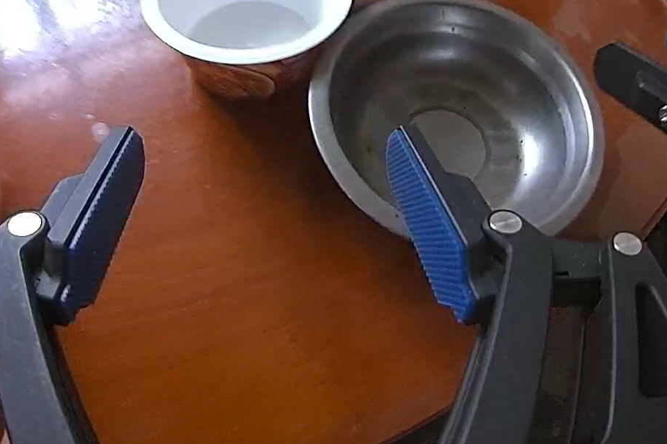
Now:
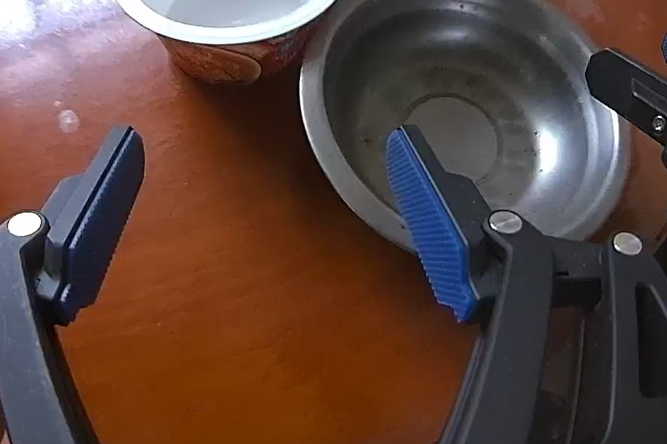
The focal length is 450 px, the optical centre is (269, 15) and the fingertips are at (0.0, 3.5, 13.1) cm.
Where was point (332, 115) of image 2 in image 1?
[337, 125]
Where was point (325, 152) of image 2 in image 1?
[332, 156]
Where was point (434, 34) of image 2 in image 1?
[429, 54]
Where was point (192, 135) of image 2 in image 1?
[213, 143]
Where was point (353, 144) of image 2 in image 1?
[357, 151]
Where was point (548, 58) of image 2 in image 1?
[533, 75]
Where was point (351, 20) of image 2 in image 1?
[354, 42]
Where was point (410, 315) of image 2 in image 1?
[408, 304]
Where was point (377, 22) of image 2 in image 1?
[377, 43]
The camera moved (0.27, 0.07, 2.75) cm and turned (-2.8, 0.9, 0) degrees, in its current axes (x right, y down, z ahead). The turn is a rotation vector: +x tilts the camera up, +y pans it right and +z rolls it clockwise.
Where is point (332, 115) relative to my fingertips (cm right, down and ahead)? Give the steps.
Same point in image 1: (337, 125)
Lens distortion: small
Without the rotation = (337, 125) rotated by (2.8, -0.9, 0) degrees = (329, 102)
Disparity in y = 102 - 115 = -13 px
Pixels from centre = 102 - 15 = 87 px
Depth = (focal length * move down - pixels from centre * move ahead) / disparity = (450 * 0.07 - 87 * 2.75) / (-13) = (31.5 - 239.25) / (-13) = -207.75 / (-13) = 16.0 cm
Right of the camera ~ 2.3 cm
Down from the camera ~ 3.7 cm
From the fingertips = (right, down, depth) - fingertips = (2.3, 3.7, 16.0) - (0.0, 3.5, 13.1) = (2.3, 0.2, 2.9) cm
Between the fingers? no
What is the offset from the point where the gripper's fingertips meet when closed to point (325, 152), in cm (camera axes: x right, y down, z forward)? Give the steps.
Same point in image 1: (332, 156)
Lens distortion: too large to triangulate
Estimated depth ~ 14.3 cm
Right of the camera ~ 1.9 cm
Down from the camera ~ 4.5 cm
From the fingertips = (right, down, depth) - fingertips = (1.9, 4.5, 14.3) - (0.0, 3.5, 13.1) = (1.9, 1.0, 1.2) cm
Between the fingers? maybe
